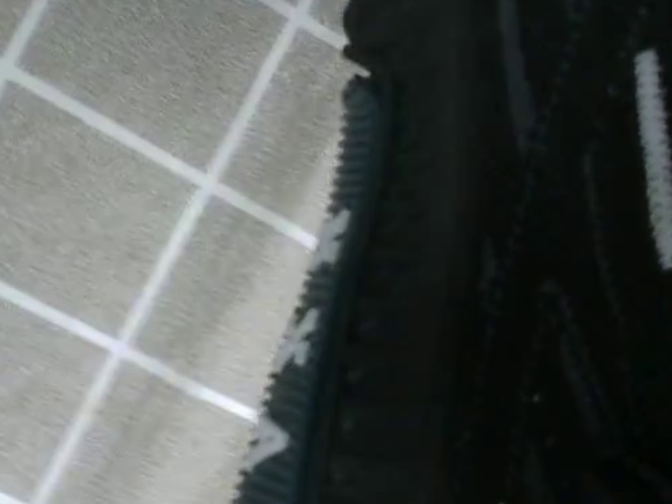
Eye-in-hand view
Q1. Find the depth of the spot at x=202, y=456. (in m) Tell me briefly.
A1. The spot at x=202, y=456 lies at roughly 0.268 meters from the camera.

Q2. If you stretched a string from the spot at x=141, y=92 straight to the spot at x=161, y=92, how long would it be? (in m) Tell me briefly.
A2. The real-world distance between the spot at x=141, y=92 and the spot at x=161, y=92 is approximately 0.004 meters.

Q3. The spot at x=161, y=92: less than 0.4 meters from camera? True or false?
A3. true

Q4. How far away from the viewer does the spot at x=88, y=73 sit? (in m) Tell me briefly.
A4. Measured from the camera, the spot at x=88, y=73 is 0.248 meters away.

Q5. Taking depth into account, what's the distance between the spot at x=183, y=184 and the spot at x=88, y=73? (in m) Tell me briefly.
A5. The Euclidean distance from the spot at x=183, y=184 to the spot at x=88, y=73 measures 0.031 meters.

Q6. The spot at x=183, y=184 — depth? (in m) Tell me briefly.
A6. Looking through the camera, the spot at x=183, y=184 is about 0.258 meters away.

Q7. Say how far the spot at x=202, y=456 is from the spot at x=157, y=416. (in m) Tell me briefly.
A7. Going straight from the spot at x=202, y=456 to the spot at x=157, y=416 covers 0.014 meters.

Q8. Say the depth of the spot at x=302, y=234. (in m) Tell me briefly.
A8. From where the picture was taken, the spot at x=302, y=234 is about 0.270 meters away.

